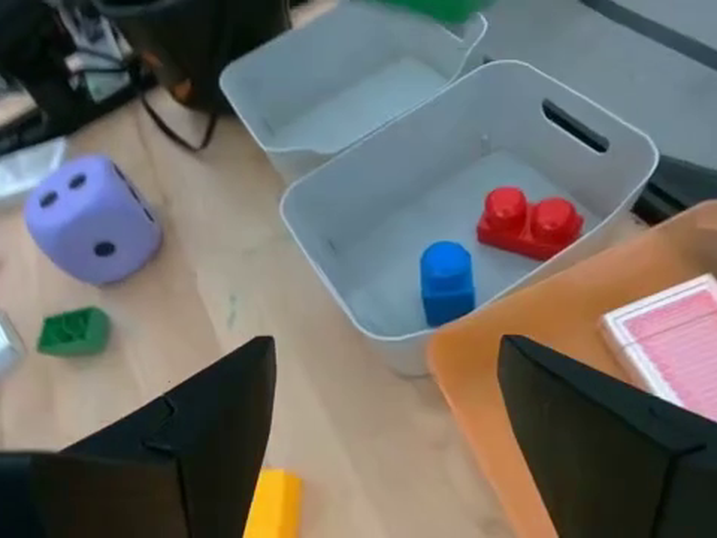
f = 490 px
Suppose the pink card near column 704, row 354 is centered in the frame; which way should the camera turn to center the red brick near column 528, row 220 instead, left or right?
left
Which is horizontally closer to the image's left edge, the pink card near column 704, row 354 or the red brick near column 528, row 220?
the red brick
